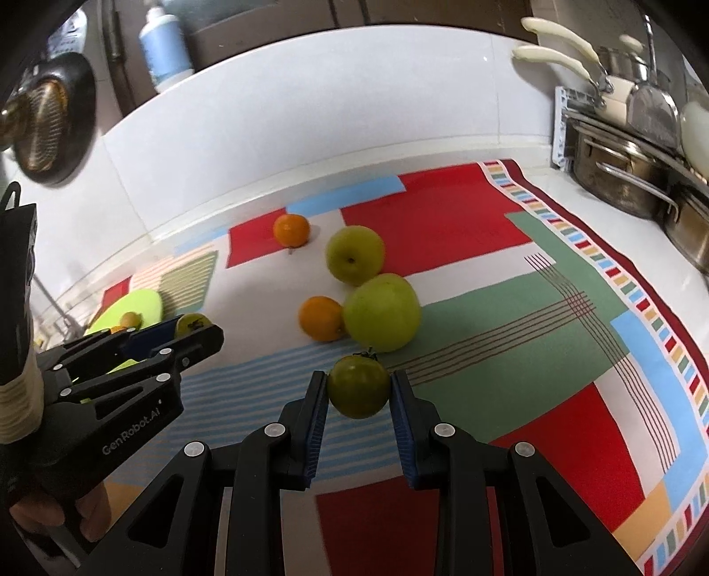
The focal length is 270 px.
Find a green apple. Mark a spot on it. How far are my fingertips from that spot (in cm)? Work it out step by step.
Where the fingertips would meet: at (360, 379), depth ≈ 12.9 cm
Green apple: at (355, 248), depth ≈ 20.9 cm
Forward = object depth - fingertip depth = 20.9 - 12.9 = 8.0 cm
Right of the fingertips ≈ -0.3 cm
Down from the fingertips ≈ -8.0 cm
Straight-line distance = √(forward² + right² + down²) = √(8.0² + (-0.3)² + (-8.0)²) = 11.3 cm
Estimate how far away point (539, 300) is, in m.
0.19
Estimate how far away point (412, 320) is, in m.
0.16
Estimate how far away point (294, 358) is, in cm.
19.5
